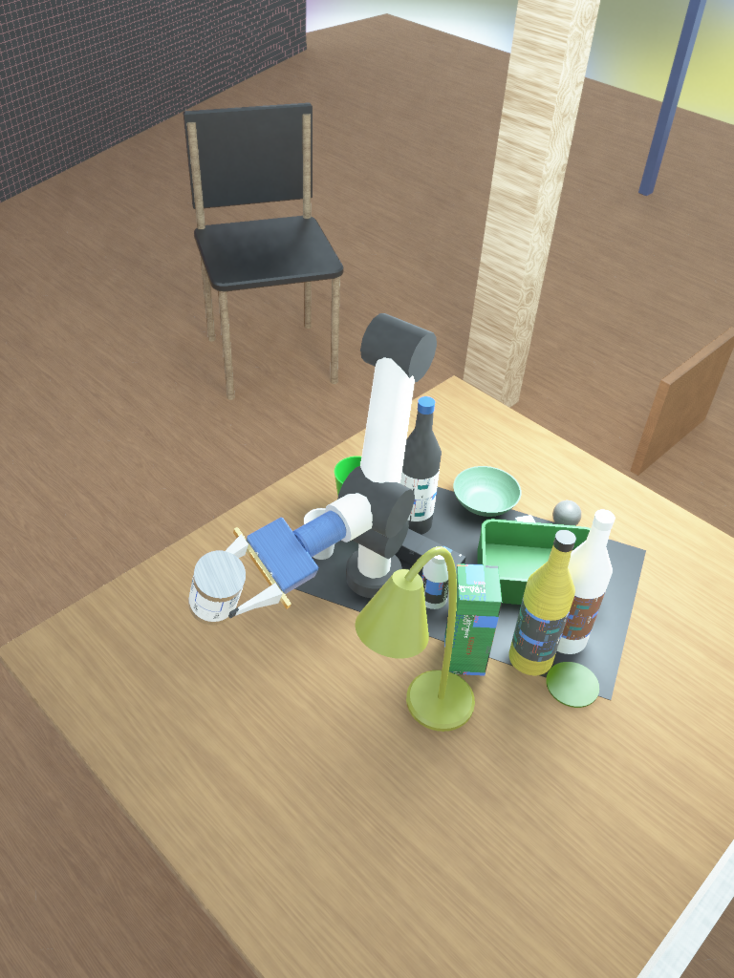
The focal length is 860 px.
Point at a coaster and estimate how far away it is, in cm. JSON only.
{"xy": [572, 684], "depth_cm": 144.1}
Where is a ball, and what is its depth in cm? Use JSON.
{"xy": [567, 513], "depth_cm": 167.6}
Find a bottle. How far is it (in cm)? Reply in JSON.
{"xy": [421, 467], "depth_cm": 156.0}
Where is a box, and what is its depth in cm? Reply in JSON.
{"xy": [475, 618], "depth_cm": 134.5}
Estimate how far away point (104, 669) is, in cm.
143.0
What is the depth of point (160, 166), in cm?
443.6
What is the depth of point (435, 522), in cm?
171.1
